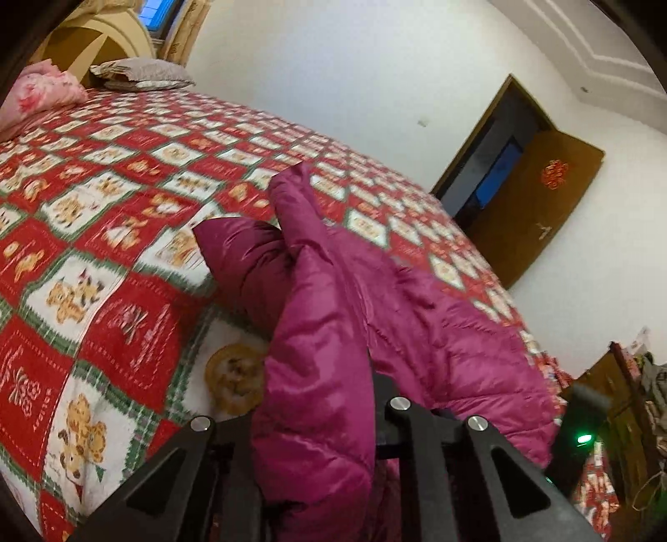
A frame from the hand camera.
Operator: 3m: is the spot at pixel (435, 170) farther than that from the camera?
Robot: No.
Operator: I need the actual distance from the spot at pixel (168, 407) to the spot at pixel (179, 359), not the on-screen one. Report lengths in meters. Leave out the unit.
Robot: 0.034
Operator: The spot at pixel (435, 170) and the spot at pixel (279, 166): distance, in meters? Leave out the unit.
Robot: 2.096
